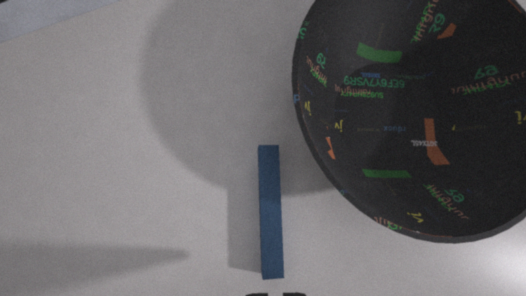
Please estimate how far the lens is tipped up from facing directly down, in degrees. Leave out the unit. 12
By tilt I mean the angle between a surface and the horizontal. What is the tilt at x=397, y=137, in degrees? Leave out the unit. 0
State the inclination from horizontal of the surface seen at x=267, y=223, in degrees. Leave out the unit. 0
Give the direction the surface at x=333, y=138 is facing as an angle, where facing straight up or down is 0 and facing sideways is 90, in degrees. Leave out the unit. 46
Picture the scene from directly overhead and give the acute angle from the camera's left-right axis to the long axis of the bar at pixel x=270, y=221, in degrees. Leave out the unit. 88
